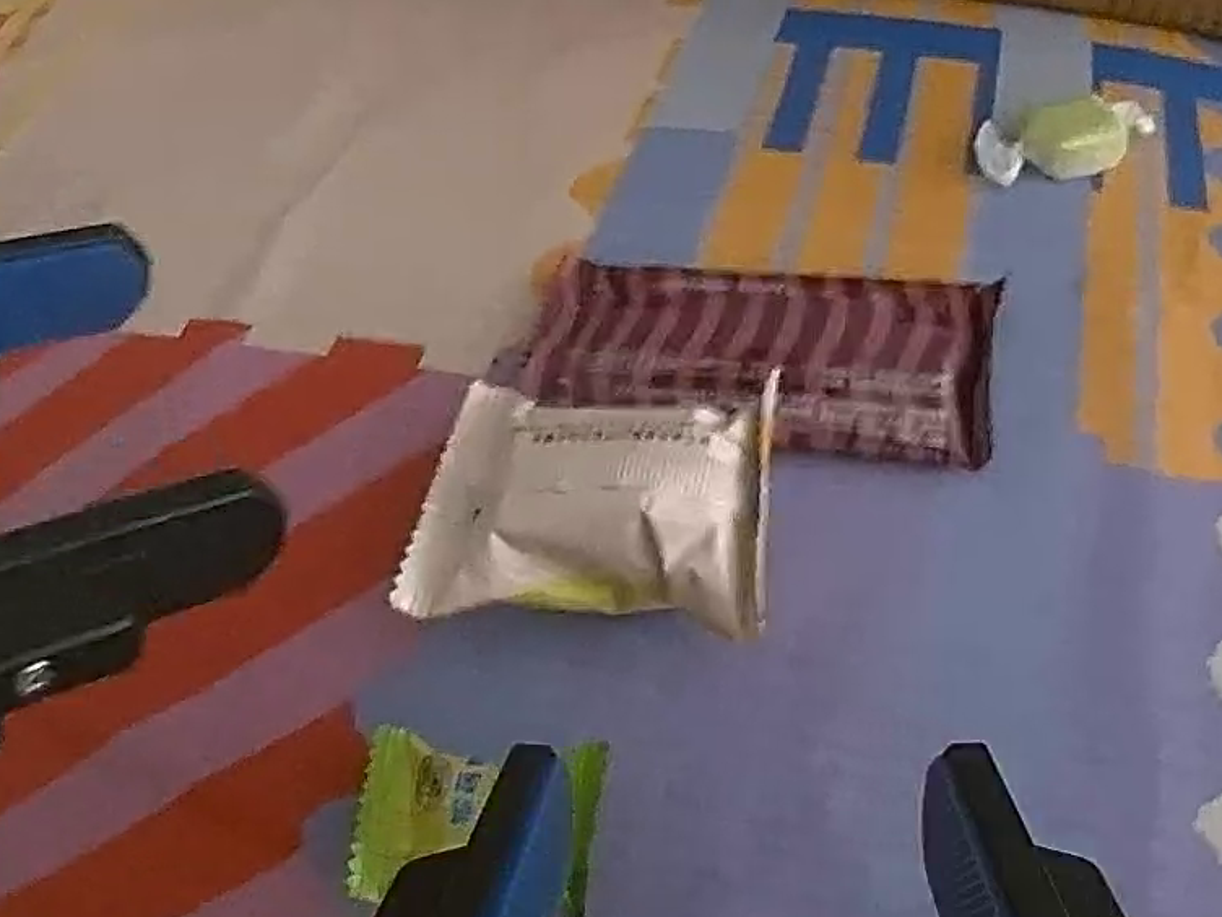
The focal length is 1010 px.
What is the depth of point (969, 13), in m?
0.254
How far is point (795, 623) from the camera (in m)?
0.174
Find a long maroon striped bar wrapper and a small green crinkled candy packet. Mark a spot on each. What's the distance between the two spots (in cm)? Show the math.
Long maroon striped bar wrapper: pixel (881, 368), depth ≈ 18.8 cm
Small green crinkled candy packet: pixel (421, 800), depth ≈ 15.5 cm
Difference in the image plane ≈ 10.9 cm
Depth difference = 18.8 - 15.5 = 3.3 cm
Total distance = sqrt(difference in the image plane^2 + depth difference^2) = sqrt(10.9^2 + 3.3^2) = 11.4 cm
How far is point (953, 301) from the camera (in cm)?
19.7
